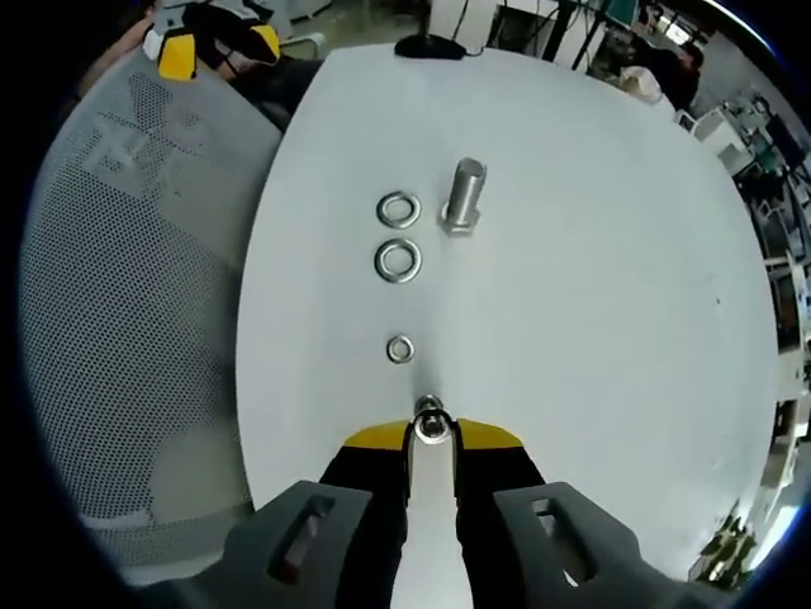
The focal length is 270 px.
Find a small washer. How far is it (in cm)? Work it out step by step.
Pixel: (395, 222)
Endpoints: (376, 210), (420, 210)
Size in pixels = 420 − 376 = 44 px
Real size ≈ 3.5 cm
Distance from the camera = focal length × real size ÷ size in pixels = 270 × 3.5 ÷ 44 = 21.5 cm
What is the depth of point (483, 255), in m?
0.203
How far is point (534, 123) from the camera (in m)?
0.252
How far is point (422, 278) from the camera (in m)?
0.198
